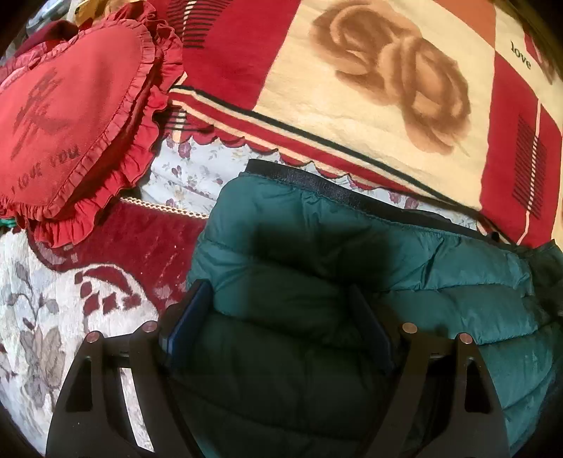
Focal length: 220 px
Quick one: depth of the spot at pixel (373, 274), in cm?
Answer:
approximately 10.8 cm
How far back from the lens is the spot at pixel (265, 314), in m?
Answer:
approximately 0.101 m
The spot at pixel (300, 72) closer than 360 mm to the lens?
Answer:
yes
